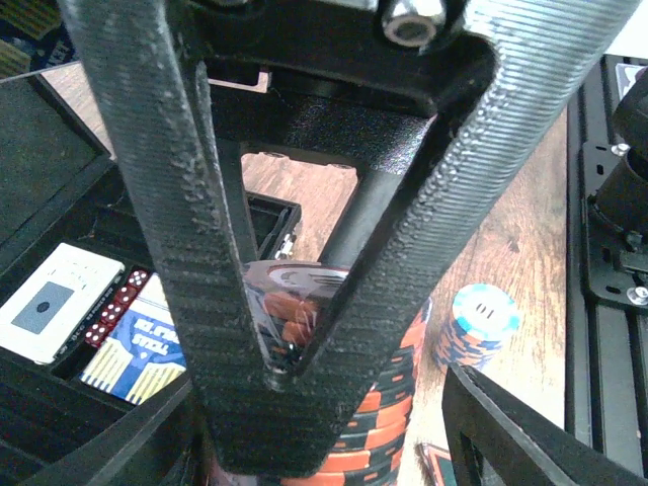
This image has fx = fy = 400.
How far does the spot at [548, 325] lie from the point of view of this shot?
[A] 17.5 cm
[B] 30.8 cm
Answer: [B] 30.8 cm
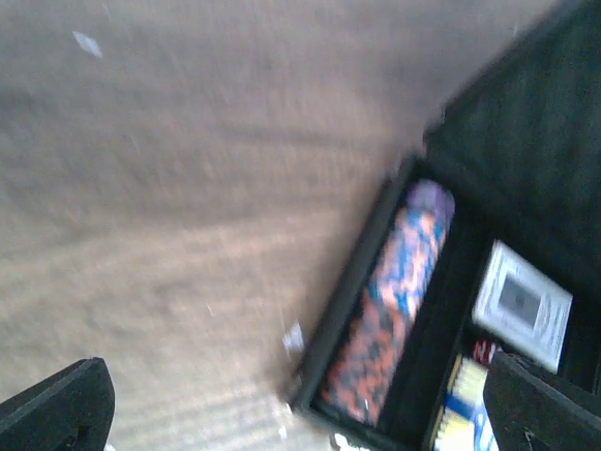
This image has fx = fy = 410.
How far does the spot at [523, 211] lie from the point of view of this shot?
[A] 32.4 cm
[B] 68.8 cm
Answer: [A] 32.4 cm
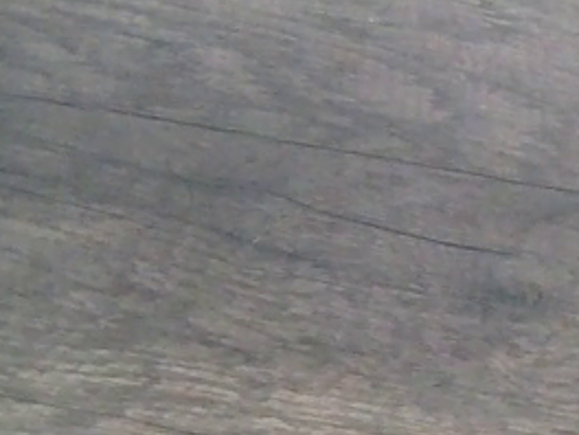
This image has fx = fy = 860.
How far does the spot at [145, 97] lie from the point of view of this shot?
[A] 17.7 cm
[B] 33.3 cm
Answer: [B] 33.3 cm
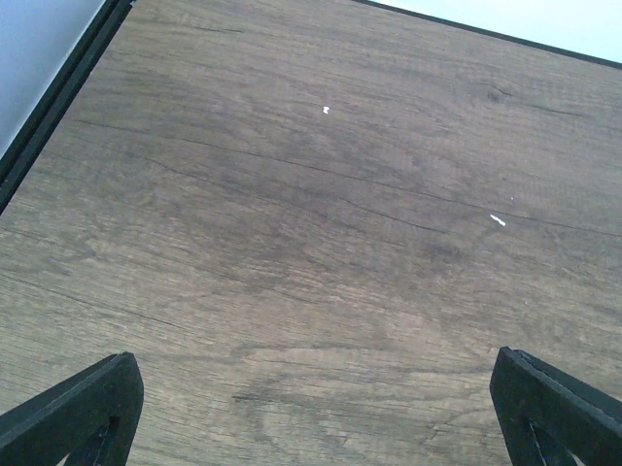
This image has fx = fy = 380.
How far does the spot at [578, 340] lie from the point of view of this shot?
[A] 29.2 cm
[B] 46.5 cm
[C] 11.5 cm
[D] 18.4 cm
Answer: [A] 29.2 cm
